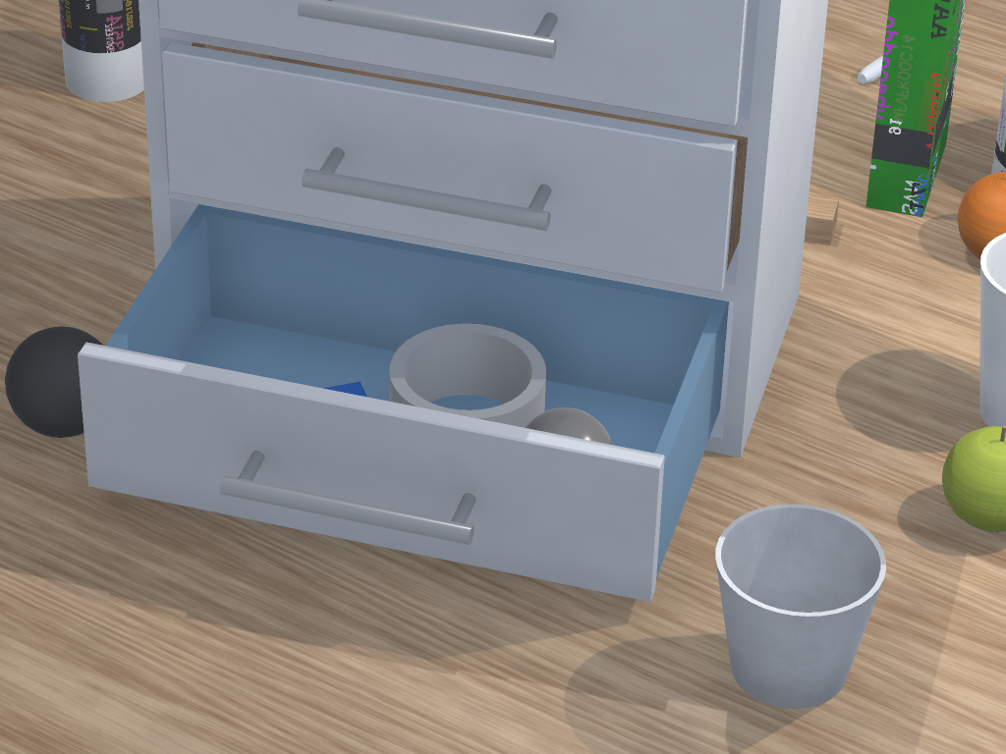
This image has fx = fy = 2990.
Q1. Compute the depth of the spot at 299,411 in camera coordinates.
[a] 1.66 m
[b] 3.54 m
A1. a

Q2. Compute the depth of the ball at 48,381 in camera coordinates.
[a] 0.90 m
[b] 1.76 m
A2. b

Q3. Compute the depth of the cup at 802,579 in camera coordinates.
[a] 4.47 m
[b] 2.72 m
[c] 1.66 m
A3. c

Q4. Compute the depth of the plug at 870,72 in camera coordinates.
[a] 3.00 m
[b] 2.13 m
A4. b

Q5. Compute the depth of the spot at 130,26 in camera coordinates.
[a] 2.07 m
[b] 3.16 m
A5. a

